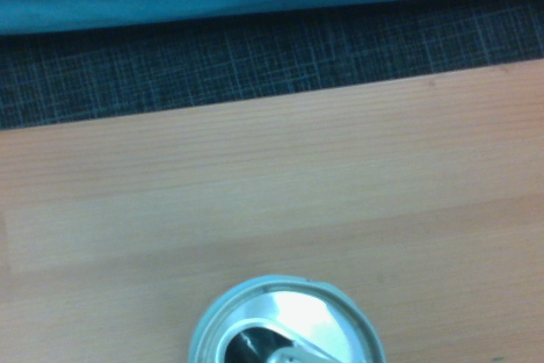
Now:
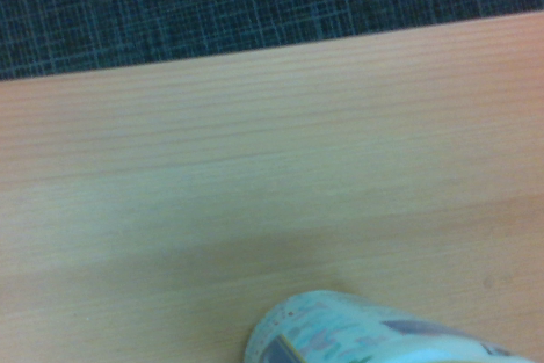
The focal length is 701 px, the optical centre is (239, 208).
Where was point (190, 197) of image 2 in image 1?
[155, 214]
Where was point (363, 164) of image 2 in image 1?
[285, 189]
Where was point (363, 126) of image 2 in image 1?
[285, 162]
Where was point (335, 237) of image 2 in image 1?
[264, 244]
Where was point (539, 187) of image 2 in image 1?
[418, 207]
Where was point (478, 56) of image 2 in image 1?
[371, 110]
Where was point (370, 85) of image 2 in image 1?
[290, 131]
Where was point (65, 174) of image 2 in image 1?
[62, 197]
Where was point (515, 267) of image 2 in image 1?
[401, 266]
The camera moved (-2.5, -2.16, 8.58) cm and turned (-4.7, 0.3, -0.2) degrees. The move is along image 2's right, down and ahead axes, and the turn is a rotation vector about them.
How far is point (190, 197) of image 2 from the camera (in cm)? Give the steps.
In image 1: (155, 214)
Lens distortion: small
With the camera's turn undone = (155, 214) rotated by (4.7, -0.3, 0.2) degrees = (151, 156)
Shift in y = 156 - 197 = -41 px
Pixels from centre = 156 - 208 = -52 px
Depth = (focal length × move down - pixels from centre × move ahead) / shift = (701 × (-2.16) - (-52) × 8.58) / (-41) = (-1514.16 - (-446.16)) / (-41) = -1068 / (-41) = 26.0 cm
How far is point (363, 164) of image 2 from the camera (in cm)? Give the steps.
In image 1: (285, 189)
Lens distortion: small
With the camera's turn undone = (285, 189) rotated by (4.7, -0.3, 0.2) degrees = (282, 131)
Shift in x = 282 - 363 = -81 px
Pixels from centre = 282 - 239 = 43 px
Depth = (focal length × move right - pixels from centre × move ahead) / shift = (701 × (-2.5) - 43 × 8.58) / (-81) = (-1752.5 - 368.94) / (-81) = -2121.44 / (-81) = 26.2 cm
